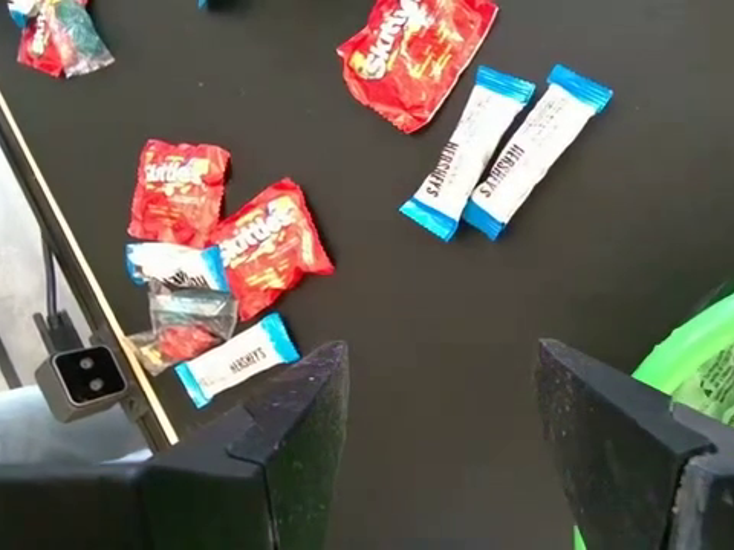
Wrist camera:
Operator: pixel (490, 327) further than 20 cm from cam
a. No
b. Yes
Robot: b
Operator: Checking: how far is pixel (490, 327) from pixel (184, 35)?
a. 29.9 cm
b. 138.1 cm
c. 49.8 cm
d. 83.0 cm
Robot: a
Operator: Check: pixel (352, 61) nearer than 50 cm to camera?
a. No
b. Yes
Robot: b
